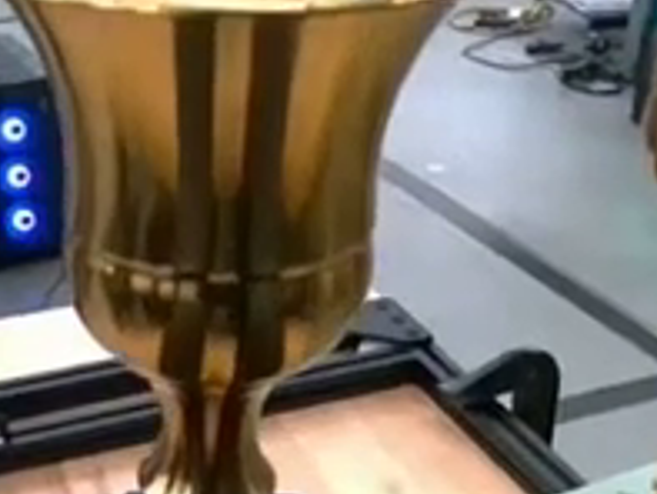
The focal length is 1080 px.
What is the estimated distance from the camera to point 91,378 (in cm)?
68.8

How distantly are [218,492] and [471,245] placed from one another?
282.0cm

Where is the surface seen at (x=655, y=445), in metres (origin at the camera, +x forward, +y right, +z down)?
(2.123, 0.593, 0.374)

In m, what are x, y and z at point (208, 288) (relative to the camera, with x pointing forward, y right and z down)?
(0.083, -0.009, 0.003)

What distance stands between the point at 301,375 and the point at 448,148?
286.6cm

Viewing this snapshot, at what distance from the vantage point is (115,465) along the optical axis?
0.63m

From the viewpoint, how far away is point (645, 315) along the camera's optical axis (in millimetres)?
2581

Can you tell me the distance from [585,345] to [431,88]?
179.4 centimetres

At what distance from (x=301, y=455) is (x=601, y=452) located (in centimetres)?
155.2

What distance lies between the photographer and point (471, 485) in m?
0.63

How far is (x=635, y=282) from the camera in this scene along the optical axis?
273.5 cm

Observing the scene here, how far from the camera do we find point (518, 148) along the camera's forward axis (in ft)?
11.53

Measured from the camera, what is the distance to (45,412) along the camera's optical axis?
2.188 feet

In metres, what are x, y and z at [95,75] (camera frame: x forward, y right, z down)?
(0.078, -0.017, -0.012)

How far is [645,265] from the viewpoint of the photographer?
2810 millimetres

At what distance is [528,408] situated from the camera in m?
0.70
